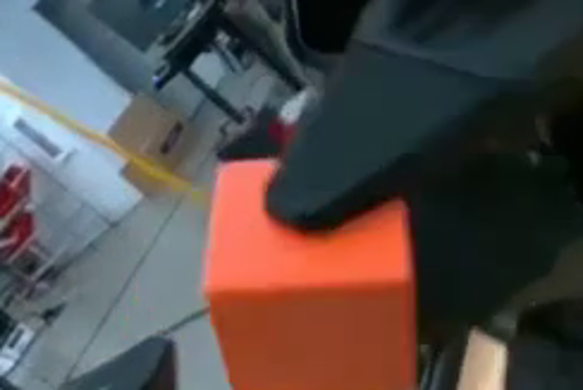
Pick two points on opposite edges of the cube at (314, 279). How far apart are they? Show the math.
True size ≈ 3.1 cm
Edge pixels: (204, 279), (414, 279)
Size in pixels = 414 − 204 = 210 px
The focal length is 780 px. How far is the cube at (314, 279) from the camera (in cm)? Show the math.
Distance from the camera = focal length × true size / size in pixels = 780 × 3.1 / 210 = 11.5 cm
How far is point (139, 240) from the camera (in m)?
5.346
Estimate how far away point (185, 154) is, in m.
5.206
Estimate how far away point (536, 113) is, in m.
0.129
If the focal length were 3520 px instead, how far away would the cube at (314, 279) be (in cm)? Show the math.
Distance from the camera = focal length × true size / size in pixels = 3520 × 3.1 / 210 = 52.0 cm
